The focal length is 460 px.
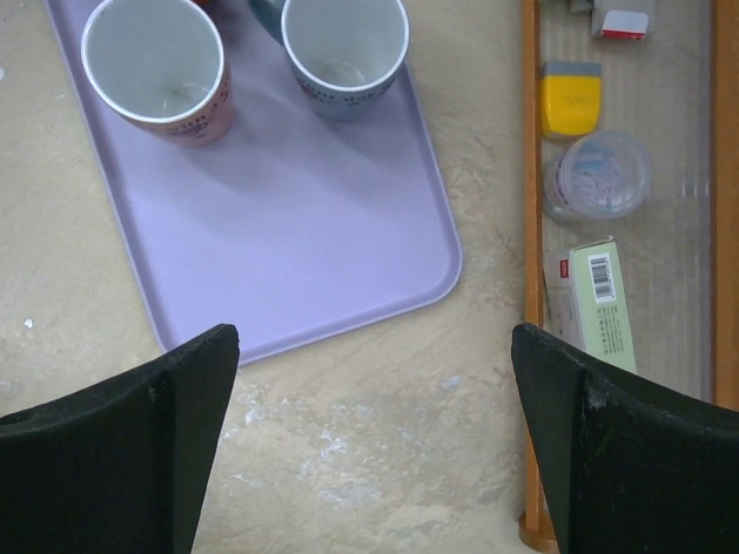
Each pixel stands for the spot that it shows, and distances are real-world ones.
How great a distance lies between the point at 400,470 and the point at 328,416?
0.229 feet

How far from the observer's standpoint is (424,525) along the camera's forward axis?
1.147 ft

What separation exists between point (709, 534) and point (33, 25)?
41.8cm

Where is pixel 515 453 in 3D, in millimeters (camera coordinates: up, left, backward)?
(-140, -115, -359)

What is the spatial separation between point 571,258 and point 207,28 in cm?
25.7

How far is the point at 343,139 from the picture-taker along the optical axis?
0.34m

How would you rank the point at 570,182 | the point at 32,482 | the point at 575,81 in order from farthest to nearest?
1. the point at 575,81
2. the point at 570,182
3. the point at 32,482

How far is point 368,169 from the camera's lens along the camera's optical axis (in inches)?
13.31

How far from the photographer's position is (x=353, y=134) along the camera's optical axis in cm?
33.6

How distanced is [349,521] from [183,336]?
184 mm

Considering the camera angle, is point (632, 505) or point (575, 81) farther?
point (575, 81)

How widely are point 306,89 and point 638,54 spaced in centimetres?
28.1

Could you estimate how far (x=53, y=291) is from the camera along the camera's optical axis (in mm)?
312

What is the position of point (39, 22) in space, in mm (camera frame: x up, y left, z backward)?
(169, 219, -309)

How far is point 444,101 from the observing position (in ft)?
1.14

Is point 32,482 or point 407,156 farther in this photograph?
point 407,156

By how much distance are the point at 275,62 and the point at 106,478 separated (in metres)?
0.31

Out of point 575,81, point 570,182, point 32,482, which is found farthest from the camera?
point 575,81

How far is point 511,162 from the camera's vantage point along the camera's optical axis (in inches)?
14.01

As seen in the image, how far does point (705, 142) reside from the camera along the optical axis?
1.227 ft

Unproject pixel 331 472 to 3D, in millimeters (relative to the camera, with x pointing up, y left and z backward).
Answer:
(-145, 28, -339)

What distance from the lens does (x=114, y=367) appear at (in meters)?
0.32
